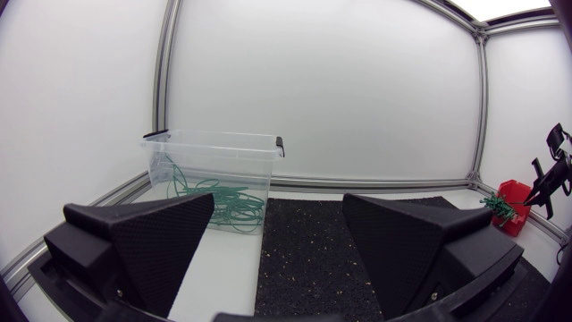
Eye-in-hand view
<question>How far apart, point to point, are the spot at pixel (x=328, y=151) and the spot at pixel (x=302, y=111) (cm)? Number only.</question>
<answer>15.3</answer>
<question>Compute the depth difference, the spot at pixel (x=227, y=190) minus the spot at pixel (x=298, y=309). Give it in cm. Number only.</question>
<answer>15.5</answer>
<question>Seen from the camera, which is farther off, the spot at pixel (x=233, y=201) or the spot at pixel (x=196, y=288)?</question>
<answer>spot at pixel (x=233, y=201)</answer>
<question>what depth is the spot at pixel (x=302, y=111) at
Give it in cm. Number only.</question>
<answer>61.2</answer>
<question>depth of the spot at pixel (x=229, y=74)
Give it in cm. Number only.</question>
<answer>59.1</answer>
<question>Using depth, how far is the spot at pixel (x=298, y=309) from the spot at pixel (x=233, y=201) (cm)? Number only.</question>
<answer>21.7</answer>
